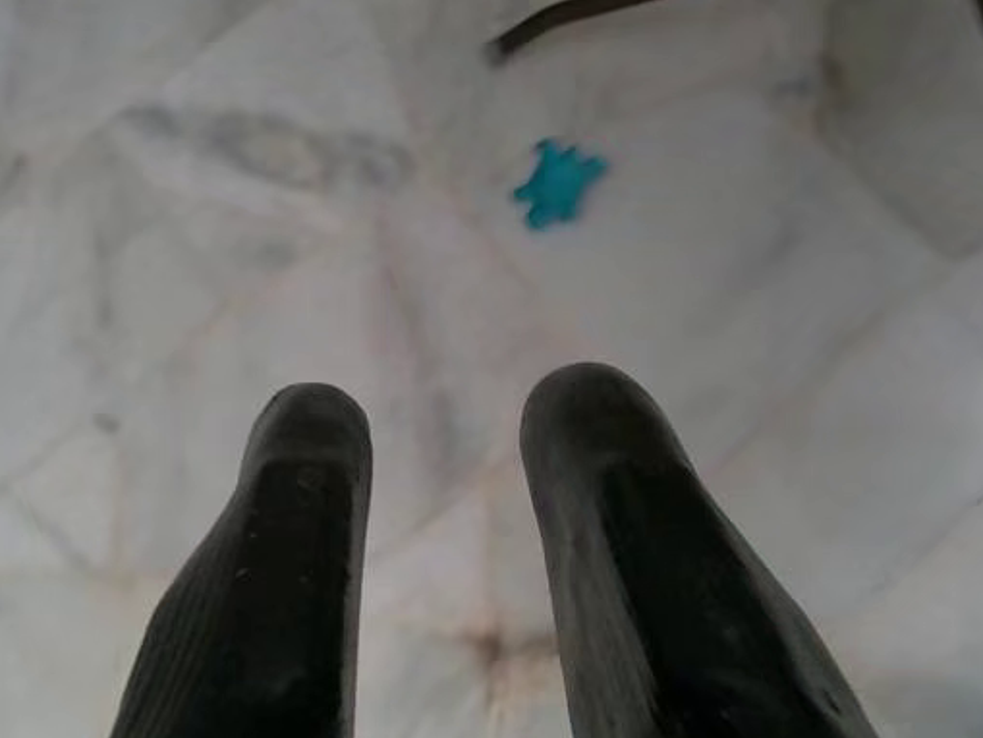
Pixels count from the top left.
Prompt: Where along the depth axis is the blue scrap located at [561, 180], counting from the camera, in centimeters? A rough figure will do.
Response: Approx. 78 cm

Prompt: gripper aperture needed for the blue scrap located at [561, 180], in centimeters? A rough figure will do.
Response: Approx. 6 cm

